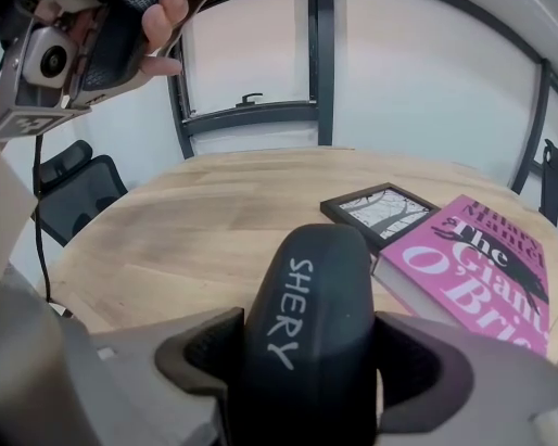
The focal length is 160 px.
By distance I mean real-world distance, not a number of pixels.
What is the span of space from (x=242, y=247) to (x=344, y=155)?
0.443 m

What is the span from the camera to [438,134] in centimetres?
65.0

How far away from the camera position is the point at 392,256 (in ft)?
0.335

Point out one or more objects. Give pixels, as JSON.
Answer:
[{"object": "glasses case", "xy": [308, 322]}]

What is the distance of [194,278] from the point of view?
6.04 inches

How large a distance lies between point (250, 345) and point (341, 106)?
3.381 feet

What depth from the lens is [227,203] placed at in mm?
277

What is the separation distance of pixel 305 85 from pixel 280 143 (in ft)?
1.194

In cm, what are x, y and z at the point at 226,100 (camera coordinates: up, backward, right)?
(74.6, -88.0, -34.3)

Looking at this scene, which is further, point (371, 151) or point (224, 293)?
point (371, 151)

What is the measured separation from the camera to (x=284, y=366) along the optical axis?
0.190ft

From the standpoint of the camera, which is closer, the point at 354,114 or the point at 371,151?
the point at 371,151

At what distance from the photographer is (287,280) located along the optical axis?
0.297 ft

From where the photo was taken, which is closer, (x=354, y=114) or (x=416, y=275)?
(x=416, y=275)

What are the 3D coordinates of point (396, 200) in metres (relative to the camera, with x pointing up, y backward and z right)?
(0.037, -0.207, 0.175)

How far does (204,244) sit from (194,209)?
10.9 centimetres

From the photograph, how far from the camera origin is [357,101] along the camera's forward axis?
71.0 centimetres

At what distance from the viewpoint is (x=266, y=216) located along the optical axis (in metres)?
0.228
